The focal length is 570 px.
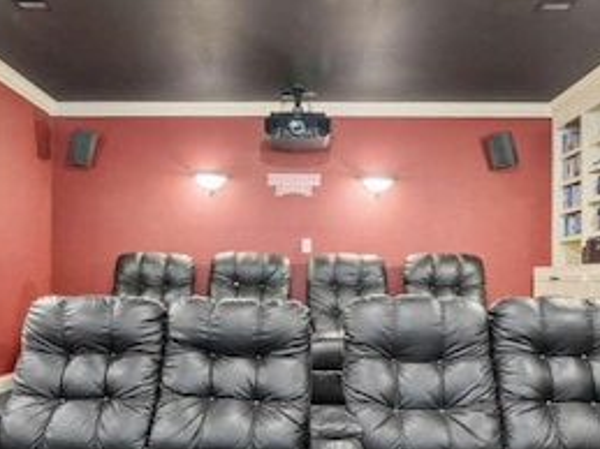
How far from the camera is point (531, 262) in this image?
500cm

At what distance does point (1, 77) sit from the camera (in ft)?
14.1

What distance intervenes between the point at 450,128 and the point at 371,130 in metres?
0.69

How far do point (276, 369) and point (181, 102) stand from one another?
11.7ft

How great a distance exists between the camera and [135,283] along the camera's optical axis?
175 inches

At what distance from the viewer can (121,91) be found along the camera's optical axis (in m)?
4.84

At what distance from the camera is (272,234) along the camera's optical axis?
512 cm

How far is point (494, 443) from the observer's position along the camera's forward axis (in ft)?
6.33

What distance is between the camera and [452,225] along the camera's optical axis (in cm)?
508

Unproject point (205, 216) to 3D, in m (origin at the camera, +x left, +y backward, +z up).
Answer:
(0.84, -5.14, 0.04)

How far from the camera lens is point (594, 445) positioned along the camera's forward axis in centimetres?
190

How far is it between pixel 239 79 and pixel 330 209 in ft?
4.37

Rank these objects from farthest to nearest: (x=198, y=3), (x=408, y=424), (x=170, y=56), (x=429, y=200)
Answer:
(x=429, y=200)
(x=170, y=56)
(x=198, y=3)
(x=408, y=424)

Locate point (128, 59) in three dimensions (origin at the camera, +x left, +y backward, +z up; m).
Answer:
(1.16, -4.11, 1.09)

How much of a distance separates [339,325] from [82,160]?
2631 millimetres

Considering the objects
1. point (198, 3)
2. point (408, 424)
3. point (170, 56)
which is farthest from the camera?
point (170, 56)

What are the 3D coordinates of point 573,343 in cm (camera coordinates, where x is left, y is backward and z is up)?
(-103, -209, -46)

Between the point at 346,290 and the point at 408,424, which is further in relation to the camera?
the point at 346,290

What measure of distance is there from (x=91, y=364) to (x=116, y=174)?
334cm

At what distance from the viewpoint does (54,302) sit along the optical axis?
220cm

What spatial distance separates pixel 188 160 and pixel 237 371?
3392 millimetres

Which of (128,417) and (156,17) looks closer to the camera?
(128,417)

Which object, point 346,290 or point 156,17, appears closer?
point 156,17
